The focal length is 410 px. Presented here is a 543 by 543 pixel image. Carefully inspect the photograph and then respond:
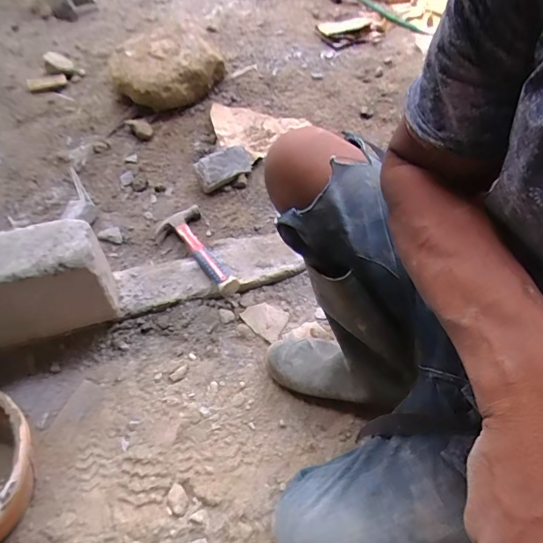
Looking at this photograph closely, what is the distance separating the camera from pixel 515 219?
0.26m

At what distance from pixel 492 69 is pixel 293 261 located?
2.154 ft

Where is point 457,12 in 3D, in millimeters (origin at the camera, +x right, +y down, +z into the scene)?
(106, -147, 235)

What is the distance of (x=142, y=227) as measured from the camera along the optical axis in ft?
3.27

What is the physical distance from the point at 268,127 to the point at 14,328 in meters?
0.83

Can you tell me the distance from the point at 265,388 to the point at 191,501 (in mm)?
220

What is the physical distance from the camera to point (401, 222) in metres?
0.33

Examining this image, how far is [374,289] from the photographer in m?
0.54

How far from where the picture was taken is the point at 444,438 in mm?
459

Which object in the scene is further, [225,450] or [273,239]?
[273,239]

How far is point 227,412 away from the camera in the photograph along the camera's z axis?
0.75 metres

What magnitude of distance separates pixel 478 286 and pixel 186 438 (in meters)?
0.61

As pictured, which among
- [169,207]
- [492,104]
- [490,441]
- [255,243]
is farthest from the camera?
[169,207]

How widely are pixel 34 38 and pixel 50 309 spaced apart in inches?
52.60

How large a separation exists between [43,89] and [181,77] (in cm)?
46.6

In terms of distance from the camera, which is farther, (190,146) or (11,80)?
(11,80)

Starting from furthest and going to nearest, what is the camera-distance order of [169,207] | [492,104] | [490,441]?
[169,207]
[492,104]
[490,441]

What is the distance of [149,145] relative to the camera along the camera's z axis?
1.18m

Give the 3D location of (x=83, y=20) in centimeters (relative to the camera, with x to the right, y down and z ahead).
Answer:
(-70.9, -94.8, 156.3)

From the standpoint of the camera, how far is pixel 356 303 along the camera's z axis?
0.56 m

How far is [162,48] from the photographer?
3.982 ft

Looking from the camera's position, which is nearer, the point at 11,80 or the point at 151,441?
the point at 151,441

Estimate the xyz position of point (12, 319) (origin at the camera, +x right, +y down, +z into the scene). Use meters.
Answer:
(-0.437, 0.081, 0.698)
